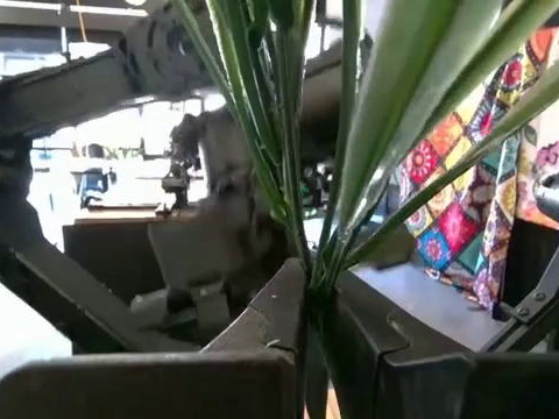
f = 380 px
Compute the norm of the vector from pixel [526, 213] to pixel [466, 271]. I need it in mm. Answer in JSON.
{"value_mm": 719}
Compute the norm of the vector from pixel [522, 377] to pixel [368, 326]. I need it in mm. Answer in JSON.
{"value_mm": 34}
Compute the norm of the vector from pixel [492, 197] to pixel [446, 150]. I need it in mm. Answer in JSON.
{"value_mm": 509}
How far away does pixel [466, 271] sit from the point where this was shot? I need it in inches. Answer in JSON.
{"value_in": 107.9}
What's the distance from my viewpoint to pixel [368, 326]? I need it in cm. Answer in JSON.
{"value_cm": 6.7}
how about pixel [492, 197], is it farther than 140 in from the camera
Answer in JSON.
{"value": false}
